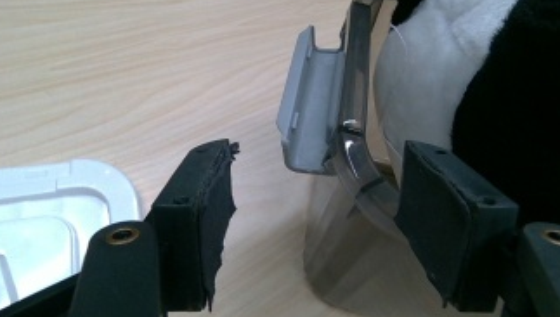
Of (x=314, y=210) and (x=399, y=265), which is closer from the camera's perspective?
(x=399, y=265)

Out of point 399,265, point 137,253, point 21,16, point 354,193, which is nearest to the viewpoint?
point 137,253

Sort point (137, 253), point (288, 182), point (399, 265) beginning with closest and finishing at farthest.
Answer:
point (137, 253) → point (399, 265) → point (288, 182)

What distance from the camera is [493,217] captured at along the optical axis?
7.0 centimetres

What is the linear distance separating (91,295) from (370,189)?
3.55 inches

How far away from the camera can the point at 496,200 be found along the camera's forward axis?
7.2 cm

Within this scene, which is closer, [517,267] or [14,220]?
[517,267]

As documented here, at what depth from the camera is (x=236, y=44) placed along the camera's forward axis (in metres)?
0.365

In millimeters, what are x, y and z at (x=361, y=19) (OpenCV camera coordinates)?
(43, -73, 197)

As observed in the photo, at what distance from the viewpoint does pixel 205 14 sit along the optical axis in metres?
0.385

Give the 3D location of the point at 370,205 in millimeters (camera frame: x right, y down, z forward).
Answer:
(29, 15, 121)

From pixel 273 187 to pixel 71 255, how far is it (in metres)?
0.130

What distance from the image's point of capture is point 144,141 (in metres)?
0.272

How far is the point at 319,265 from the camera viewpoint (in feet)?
0.677

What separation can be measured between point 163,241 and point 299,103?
0.110 metres

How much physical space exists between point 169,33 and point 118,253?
12.89 inches

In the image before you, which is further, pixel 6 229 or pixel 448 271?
pixel 6 229

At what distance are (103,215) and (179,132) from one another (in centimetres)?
8.4

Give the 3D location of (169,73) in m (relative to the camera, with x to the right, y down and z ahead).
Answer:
(-0.094, -0.073, 0.321)

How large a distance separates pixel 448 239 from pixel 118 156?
23.3 centimetres

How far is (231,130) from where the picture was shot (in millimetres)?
296

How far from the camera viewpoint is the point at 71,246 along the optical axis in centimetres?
21.5

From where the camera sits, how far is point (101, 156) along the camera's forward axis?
10.11 inches
